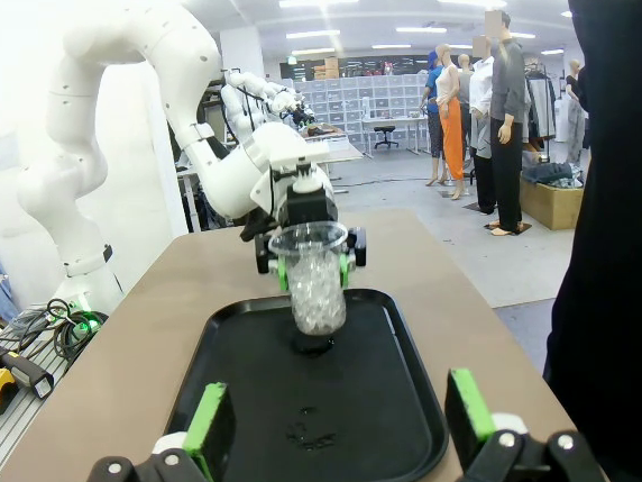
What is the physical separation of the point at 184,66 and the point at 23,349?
0.677 metres

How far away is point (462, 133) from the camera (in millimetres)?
4123

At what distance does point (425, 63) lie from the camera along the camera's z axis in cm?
546.3

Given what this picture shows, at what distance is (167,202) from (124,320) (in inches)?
54.94

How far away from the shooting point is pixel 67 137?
2.297ft

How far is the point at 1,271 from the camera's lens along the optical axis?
190.8 centimetres

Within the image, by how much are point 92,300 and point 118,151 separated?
46.80 inches

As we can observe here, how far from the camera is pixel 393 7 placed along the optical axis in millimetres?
4835

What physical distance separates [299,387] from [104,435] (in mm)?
212

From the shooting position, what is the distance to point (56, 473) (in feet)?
0.948

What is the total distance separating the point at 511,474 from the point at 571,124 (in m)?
5.577

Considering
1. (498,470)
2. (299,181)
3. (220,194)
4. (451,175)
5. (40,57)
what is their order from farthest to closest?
(451,175)
(40,57)
(220,194)
(299,181)
(498,470)

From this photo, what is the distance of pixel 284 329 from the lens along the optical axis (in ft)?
1.666

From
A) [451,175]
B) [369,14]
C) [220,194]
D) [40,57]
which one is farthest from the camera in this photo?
[369,14]

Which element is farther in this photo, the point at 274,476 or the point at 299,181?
the point at 299,181

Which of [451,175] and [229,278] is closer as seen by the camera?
[229,278]

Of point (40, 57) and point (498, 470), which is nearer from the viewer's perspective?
point (498, 470)

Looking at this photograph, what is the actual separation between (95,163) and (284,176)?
533 millimetres

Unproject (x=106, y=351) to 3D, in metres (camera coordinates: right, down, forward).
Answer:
(-0.300, 0.153, 0.505)

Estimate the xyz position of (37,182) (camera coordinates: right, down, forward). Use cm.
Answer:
(-53.3, -11.7, 63.9)

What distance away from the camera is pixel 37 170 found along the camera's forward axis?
0.645m

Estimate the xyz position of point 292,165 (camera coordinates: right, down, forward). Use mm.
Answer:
(-34, -92, 492)

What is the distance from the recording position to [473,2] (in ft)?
14.978
